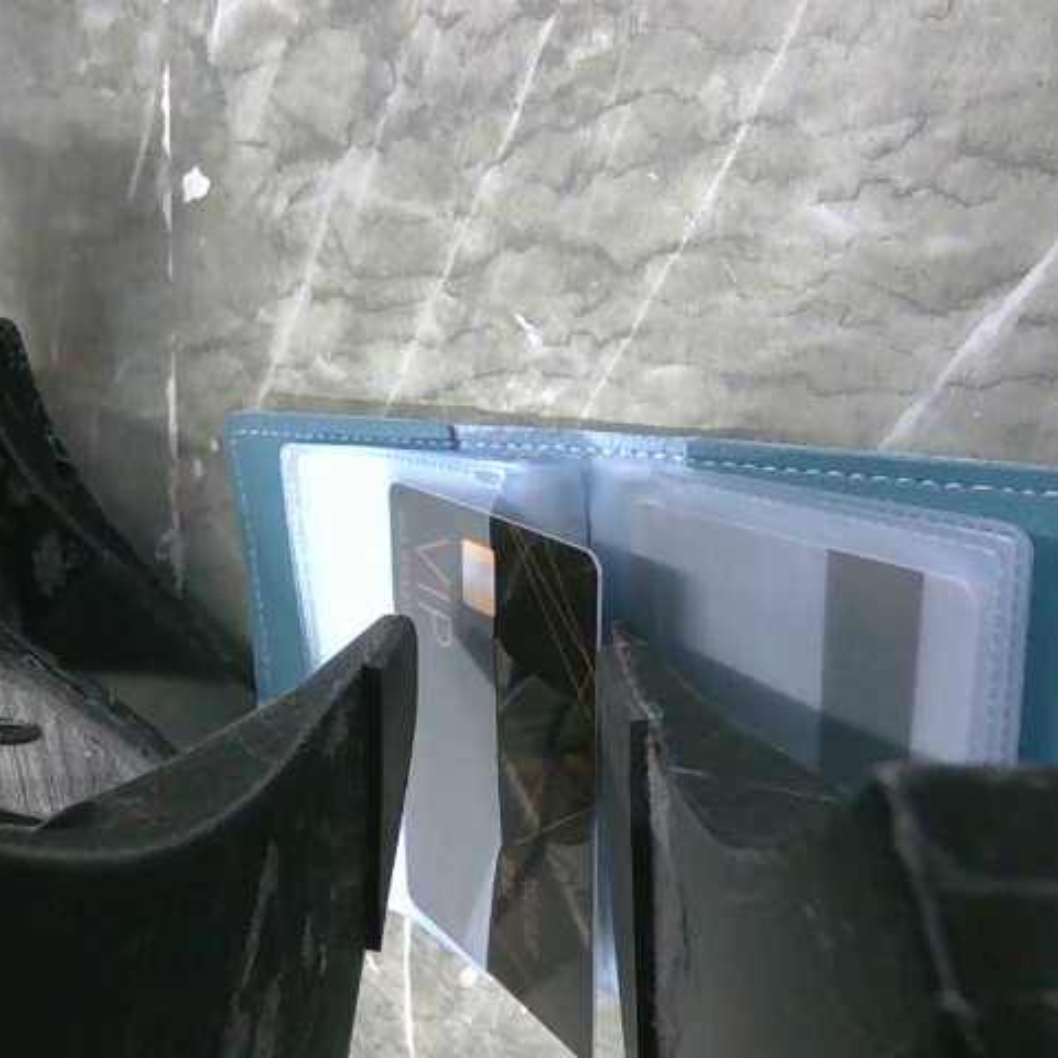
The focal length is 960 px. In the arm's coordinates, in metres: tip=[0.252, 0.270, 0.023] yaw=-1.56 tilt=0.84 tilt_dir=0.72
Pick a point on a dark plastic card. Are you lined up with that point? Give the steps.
Dark plastic card: pixel (494, 585)
Spot straight below the gripper: (505, 644)
Error right in the image ≈ -0.001 m
Error up in the image ≈ 0.010 m
Image right, in the arm's axes = (cos(yaw), sin(yaw)) = (cos(-1.56), sin(-1.56)) = (0.011, -1.000)
Image up, in the arm's axes = (-sin(yaw), cos(yaw)) = (1.000, 0.011)
Move = error right × image right + error up × image up = -0.001 × (0.011, -1.000) + 0.010 × (1.000, 0.011) = (0.010, 0.001) m
New position = tip + move = (0.252, 0.270) + (0.010, 0.001) = (0.262, 0.271) m
Distance to move = √(0.010² + 0.001²) = 0.010 m
Lined up (within 0.02 m)? 0.010 < 0.02, so yes
